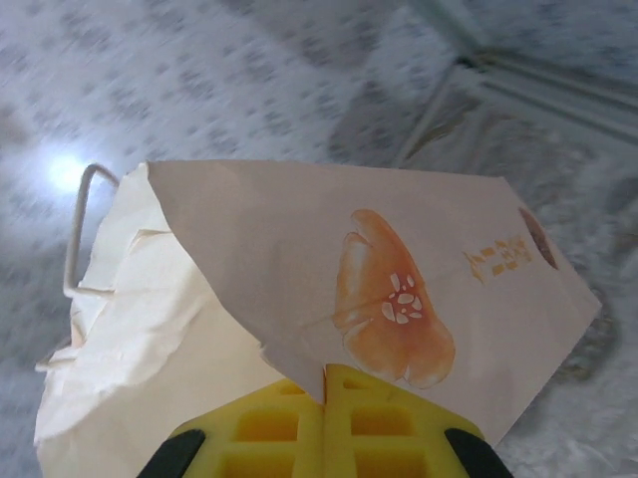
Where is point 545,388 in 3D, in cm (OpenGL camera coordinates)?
(26.1, -17.3, -44.7)

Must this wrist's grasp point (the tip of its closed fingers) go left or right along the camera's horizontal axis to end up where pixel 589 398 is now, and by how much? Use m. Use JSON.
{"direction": "right", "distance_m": 0.289}

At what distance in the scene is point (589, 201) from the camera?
454 mm

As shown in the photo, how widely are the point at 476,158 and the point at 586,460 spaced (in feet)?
1.30

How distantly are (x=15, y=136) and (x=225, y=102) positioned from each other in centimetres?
25.3

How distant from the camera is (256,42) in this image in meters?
0.51

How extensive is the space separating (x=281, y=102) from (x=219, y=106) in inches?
3.61

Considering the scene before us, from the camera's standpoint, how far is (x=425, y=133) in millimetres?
671

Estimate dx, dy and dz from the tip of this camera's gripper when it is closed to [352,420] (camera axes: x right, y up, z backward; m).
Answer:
(0.005, 0.003, 0.024)

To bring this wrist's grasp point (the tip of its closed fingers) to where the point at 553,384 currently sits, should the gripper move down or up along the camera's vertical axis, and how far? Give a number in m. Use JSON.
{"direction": "down", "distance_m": 0.131}

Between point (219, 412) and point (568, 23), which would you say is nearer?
point (219, 412)

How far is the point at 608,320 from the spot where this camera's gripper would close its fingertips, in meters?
0.45

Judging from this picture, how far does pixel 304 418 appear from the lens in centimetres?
6.7

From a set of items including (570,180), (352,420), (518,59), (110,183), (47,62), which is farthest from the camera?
(518,59)

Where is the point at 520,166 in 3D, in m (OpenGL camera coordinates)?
(0.272, 0.099, -0.525)

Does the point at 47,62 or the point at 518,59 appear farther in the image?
the point at 518,59

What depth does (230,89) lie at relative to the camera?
1.745 feet

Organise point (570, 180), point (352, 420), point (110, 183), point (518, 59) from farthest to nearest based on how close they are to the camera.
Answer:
1. point (518, 59)
2. point (110, 183)
3. point (570, 180)
4. point (352, 420)

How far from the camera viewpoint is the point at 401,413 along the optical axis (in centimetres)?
7.0

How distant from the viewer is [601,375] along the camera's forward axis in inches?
16.17

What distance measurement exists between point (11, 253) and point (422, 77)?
67.7cm

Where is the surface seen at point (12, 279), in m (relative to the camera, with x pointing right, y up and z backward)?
(-0.436, -0.057, -0.546)

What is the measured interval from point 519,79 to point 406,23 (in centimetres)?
19.0

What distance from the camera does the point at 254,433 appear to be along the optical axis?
0.07 metres

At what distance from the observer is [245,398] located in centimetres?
7.4

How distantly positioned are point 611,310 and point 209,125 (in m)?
0.54

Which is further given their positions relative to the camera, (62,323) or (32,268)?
(62,323)
